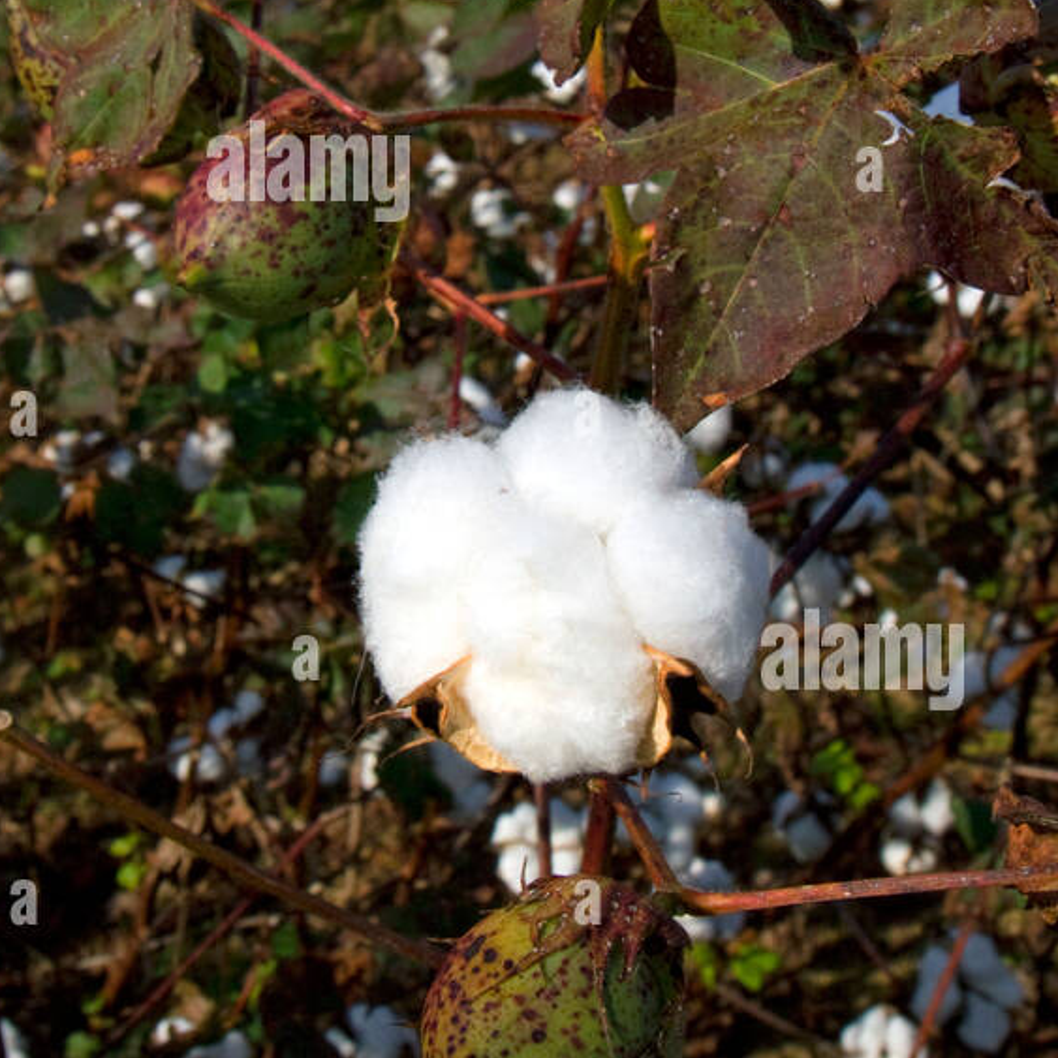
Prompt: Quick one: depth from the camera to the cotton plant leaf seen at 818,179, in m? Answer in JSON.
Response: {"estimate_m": 0.362}

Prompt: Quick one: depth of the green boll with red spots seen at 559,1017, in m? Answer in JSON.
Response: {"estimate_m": 0.352}

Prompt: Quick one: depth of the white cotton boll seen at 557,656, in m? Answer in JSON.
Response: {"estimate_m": 0.350}

